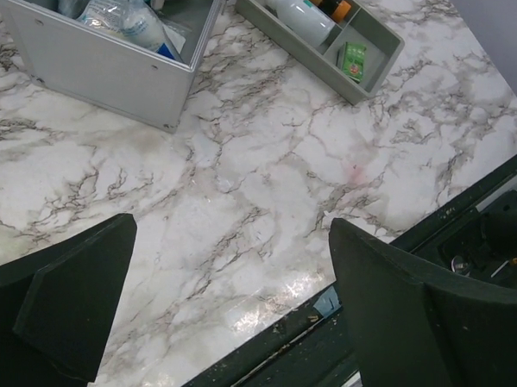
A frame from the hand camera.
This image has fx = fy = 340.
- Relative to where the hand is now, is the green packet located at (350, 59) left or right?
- right
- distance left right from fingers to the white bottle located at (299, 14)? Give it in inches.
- right by 3.2 in
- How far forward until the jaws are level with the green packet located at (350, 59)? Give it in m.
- 0.362 m
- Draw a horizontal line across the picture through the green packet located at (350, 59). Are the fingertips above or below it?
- below
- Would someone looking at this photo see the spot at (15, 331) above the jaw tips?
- no
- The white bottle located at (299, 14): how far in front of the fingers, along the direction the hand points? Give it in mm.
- 382 mm
